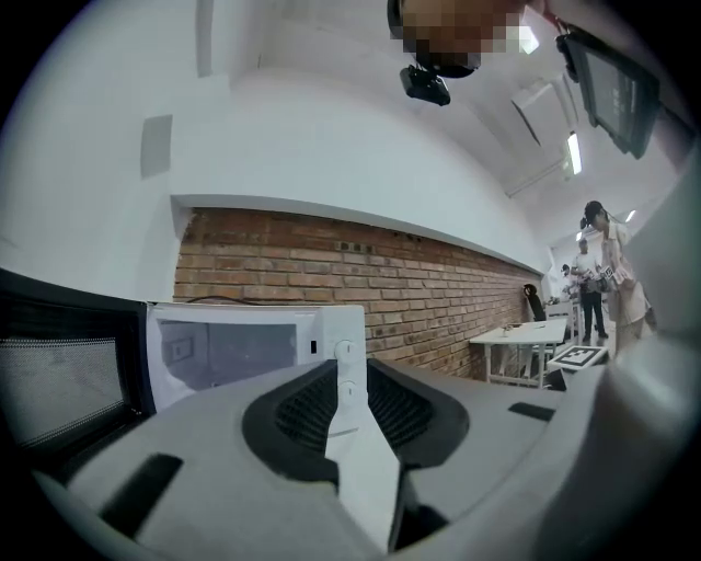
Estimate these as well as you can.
the microwave at 251,352 depth: 25.7 cm
the point at 356,346 z-depth: 28.3 cm
range to the point at 409,251: 94.8 cm
depth at the point at 454,178: 111.2 cm
